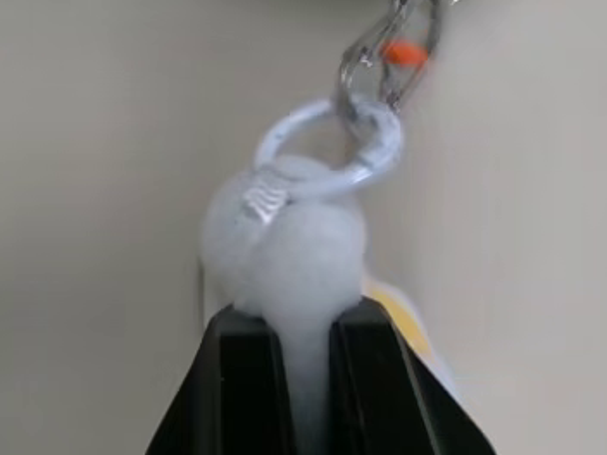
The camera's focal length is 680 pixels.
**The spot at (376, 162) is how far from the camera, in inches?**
4.0 inches

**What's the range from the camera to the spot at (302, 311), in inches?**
3.2 inches

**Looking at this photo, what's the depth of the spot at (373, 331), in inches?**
3.0 inches

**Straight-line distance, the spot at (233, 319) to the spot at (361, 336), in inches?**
0.6 inches

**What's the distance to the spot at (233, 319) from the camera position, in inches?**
3.1 inches

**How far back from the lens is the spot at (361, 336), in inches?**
3.0 inches

